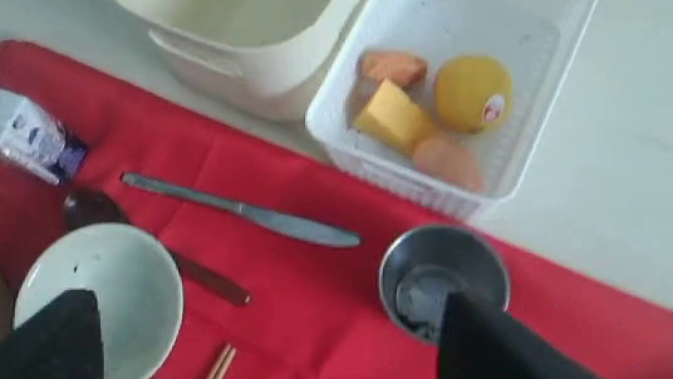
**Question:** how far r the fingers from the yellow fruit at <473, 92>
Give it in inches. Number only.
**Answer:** 15

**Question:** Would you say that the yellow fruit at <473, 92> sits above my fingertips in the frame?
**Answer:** yes

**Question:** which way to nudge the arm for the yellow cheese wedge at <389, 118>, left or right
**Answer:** right

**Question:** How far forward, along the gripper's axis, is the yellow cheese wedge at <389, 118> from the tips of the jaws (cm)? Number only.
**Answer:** 36

